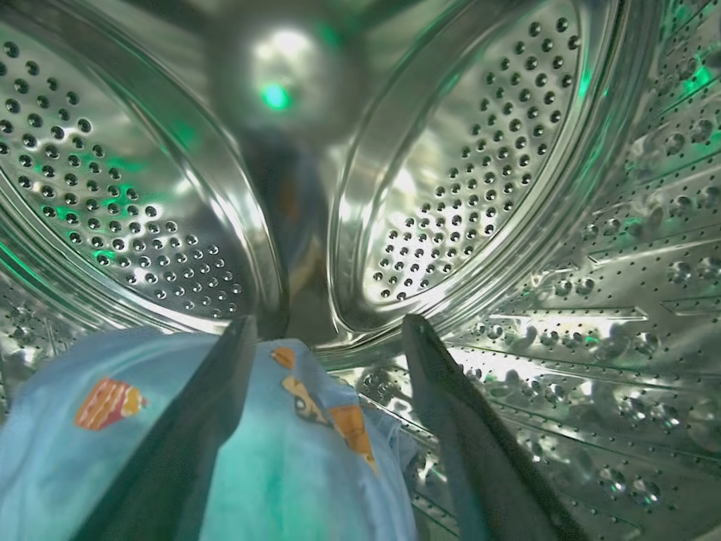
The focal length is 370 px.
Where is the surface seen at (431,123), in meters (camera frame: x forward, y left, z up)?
(0.294, -0.056, 0.116)

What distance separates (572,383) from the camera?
268 millimetres

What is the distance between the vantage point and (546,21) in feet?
0.845

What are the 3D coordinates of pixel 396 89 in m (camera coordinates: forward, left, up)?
(0.274, -0.027, 0.135)

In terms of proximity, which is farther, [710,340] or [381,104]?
[381,104]

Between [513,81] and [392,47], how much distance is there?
100 mm

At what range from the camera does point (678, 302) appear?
0.232m

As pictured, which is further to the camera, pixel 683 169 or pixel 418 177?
pixel 418 177

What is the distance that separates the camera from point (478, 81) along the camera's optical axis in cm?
28.2

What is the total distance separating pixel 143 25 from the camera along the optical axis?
22.3cm

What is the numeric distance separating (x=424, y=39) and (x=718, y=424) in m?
0.284

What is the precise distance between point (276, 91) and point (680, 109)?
275 mm

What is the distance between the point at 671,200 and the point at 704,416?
0.445 feet

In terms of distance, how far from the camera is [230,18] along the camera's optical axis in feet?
0.747

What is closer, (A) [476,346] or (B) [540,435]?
(B) [540,435]

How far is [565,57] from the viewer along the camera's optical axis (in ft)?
0.895

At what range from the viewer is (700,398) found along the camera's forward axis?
8.05 inches
